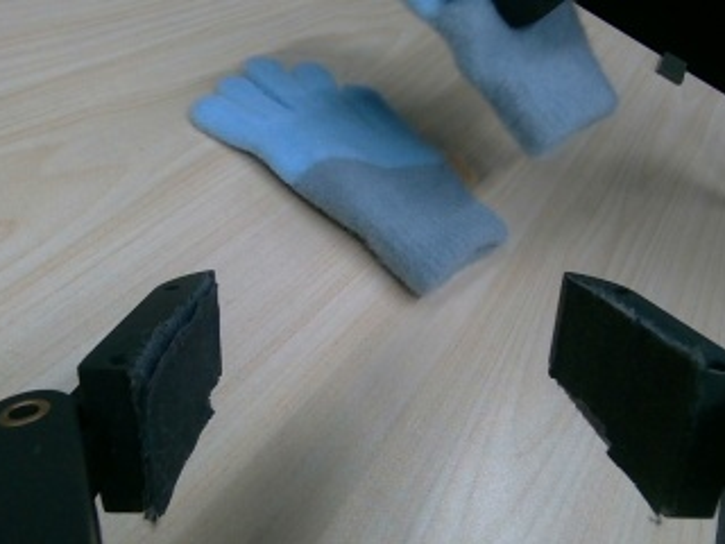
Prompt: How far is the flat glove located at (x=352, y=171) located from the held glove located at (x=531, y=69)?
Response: 72 mm.

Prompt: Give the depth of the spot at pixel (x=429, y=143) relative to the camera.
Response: 241 mm.

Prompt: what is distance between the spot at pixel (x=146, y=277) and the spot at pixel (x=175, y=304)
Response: 83 mm.

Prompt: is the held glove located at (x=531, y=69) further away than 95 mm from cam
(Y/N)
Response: Y.

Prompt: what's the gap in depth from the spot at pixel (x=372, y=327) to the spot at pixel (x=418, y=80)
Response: 103 mm.

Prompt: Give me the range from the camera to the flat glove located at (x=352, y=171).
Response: 188 mm.

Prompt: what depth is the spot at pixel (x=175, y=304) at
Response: 79 mm.

